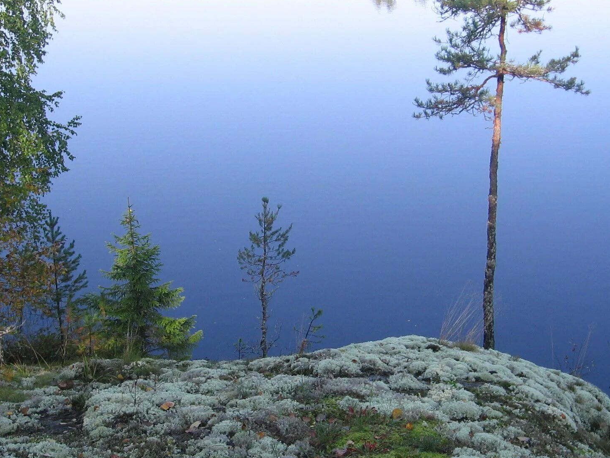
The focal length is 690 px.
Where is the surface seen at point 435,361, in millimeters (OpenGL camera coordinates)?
(1749, -1778, -9352)

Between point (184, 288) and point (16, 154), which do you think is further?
point (184, 288)

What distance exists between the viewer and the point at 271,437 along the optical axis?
6.70 meters

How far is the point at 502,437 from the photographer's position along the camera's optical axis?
7.04m

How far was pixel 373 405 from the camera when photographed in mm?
7423

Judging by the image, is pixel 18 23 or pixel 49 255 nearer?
pixel 49 255

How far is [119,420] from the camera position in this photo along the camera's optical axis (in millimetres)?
7197

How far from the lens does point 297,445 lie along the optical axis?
21.3 feet

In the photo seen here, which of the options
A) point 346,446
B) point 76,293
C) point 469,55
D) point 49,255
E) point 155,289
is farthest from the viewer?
point 76,293

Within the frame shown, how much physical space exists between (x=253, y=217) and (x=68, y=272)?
38.5 ft

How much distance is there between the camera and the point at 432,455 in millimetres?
6390

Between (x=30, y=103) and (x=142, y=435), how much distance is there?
468 inches

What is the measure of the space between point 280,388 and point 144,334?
24.5 ft

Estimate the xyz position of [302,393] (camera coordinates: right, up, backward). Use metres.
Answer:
(-0.03, -1.83, -7.77)

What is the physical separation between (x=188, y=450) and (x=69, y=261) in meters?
11.1

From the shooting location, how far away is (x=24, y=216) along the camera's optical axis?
16445mm

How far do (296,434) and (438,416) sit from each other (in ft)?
5.15

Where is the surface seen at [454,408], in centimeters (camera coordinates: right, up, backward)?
(161, -193, -753)

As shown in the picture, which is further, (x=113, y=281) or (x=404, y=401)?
(x=113, y=281)

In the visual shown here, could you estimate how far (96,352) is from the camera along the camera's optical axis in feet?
35.6

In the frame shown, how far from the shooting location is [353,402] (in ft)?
24.5

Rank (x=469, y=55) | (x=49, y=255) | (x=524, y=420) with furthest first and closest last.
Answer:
(x=469, y=55), (x=49, y=255), (x=524, y=420)

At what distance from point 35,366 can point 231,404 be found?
4545 mm
